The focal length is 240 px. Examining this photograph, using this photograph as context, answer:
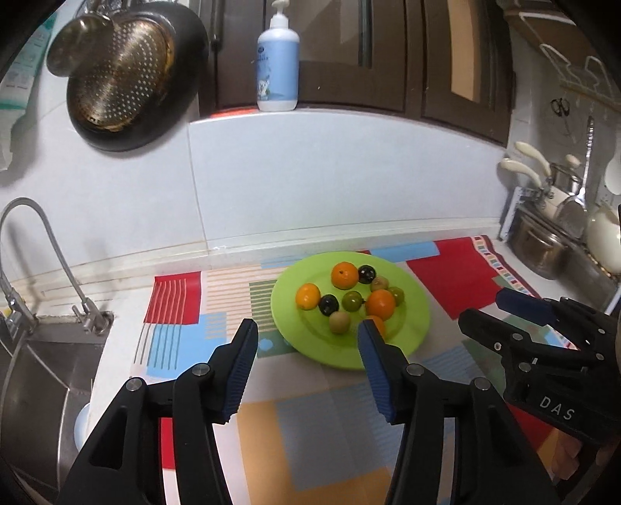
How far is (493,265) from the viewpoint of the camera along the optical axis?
0.413 metres

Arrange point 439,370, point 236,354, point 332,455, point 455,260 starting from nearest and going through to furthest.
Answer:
point 236,354 → point 332,455 → point 439,370 → point 455,260

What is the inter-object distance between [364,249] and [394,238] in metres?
0.064

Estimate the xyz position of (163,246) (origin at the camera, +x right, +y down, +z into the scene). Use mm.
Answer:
(-236, -29, 340)

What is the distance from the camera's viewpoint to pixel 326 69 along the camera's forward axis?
0.969 feet

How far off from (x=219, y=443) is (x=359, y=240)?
0.366 meters

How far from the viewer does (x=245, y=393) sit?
0.728ft

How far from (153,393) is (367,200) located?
1.280 feet

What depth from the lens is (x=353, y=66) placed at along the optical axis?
29.8 centimetres

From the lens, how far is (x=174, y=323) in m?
0.288

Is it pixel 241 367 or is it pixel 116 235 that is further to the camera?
pixel 116 235

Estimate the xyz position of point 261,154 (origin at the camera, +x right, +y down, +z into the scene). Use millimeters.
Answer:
(-64, -151, 302)

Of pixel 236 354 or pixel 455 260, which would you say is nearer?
pixel 236 354

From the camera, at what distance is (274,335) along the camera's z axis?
0.289 meters

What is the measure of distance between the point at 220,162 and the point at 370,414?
0.358 meters

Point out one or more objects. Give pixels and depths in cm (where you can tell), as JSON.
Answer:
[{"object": "lime green plate", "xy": [411, 330], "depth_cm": 27.4}, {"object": "soap bottle", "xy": [278, 58]}, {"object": "tap", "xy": [54, 244]}, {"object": "steel sink", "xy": [43, 373]}, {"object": "strainer", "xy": [128, 74]}]

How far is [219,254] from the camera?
0.361 m

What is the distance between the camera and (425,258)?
0.420 meters
